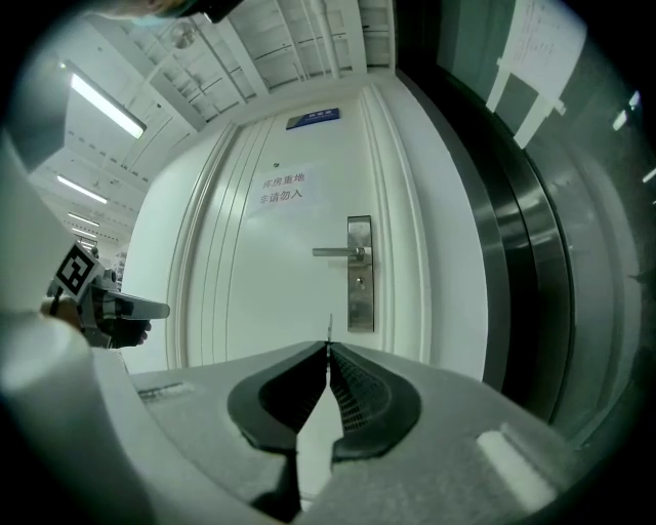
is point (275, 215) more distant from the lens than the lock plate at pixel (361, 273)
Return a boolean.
True
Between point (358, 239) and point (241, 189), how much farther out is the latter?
18.2 cm.
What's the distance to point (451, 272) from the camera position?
31.4 cm.
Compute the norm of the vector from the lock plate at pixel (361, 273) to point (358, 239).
9.6 cm.
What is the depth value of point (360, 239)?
41.8 cm.
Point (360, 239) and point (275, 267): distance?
27.2 cm.
